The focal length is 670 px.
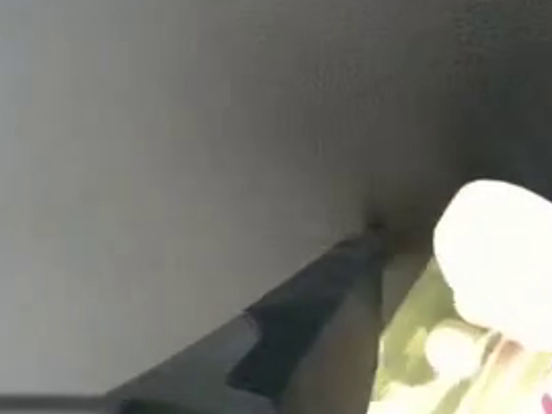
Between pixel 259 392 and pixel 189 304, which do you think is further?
pixel 189 304

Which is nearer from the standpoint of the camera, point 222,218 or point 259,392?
point 259,392

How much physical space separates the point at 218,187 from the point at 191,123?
0.039 ft

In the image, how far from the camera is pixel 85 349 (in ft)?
0.47

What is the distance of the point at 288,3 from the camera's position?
9.7 cm

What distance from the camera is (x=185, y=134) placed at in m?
0.11

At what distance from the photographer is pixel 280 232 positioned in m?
0.12

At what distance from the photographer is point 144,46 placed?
0.11 meters

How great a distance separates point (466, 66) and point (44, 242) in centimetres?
8.2

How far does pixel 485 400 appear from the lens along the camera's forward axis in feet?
0.30

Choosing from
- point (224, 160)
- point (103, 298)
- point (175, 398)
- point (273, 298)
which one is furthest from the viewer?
point (103, 298)

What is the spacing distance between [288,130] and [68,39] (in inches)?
1.42

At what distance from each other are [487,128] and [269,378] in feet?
0.18

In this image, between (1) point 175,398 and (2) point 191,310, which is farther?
(2) point 191,310

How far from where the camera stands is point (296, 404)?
0.07 m

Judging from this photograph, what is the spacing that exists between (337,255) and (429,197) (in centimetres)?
2.1

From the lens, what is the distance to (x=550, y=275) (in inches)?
3.50

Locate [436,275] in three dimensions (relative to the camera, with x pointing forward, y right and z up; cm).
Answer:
(10.2, 2.5, -1.1)

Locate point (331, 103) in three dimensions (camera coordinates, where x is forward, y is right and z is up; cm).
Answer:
(10.3, 0.9, 1.6)

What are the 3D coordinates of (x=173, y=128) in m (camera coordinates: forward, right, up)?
(0.113, -0.016, 0.013)

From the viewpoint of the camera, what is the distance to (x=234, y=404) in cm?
6.1

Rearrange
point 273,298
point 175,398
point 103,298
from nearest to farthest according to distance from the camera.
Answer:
point 175,398, point 273,298, point 103,298
